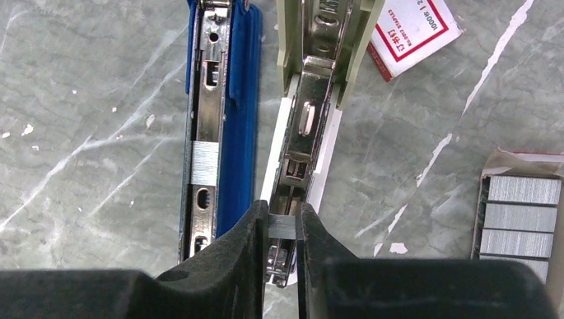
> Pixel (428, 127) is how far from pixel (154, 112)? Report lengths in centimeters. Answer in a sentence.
The segment joining pixel (154, 112) and pixel (428, 127) has a length of 14.0 cm.
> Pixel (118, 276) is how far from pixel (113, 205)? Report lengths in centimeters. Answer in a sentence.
The segment joining pixel (113, 205) and pixel (118, 276) has a length of 17.7 cm.
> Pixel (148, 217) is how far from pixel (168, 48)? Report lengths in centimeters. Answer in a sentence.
The segment joining pixel (168, 48) and pixel (148, 217) has a length of 8.9 cm.
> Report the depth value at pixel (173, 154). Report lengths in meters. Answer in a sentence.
Measured from the camera, pixel (173, 154) is 0.189 m away.
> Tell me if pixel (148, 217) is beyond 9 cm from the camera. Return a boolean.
True
